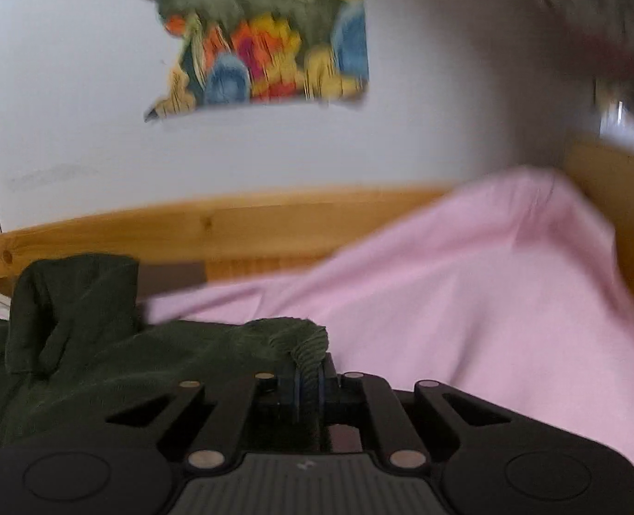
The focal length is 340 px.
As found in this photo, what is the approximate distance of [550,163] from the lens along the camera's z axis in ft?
1.317

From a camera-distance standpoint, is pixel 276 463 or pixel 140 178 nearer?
pixel 276 463

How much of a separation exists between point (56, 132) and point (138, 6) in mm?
210

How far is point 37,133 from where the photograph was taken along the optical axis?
361mm

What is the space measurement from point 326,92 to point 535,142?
29.5 cm

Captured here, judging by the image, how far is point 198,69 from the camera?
0.358m

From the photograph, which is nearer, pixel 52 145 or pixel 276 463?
pixel 276 463

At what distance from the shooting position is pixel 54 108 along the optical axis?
13.85 inches

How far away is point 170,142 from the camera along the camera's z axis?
1.278 ft

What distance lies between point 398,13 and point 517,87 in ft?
0.599

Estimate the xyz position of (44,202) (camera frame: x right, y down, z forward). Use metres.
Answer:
(-0.413, -0.092, 0.400)

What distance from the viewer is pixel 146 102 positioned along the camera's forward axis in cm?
36.7

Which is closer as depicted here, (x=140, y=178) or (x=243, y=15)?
(x=243, y=15)

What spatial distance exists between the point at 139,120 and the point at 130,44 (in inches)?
4.28

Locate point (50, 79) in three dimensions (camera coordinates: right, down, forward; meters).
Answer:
(-0.379, -0.266, 0.334)

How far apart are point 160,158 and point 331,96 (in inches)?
8.87

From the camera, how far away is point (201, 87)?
36.7 centimetres

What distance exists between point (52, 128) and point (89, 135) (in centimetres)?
7.4

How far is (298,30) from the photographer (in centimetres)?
34.5

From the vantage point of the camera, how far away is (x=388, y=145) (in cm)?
40.3

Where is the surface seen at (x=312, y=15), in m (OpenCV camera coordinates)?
(-0.004, -0.290, 0.337)
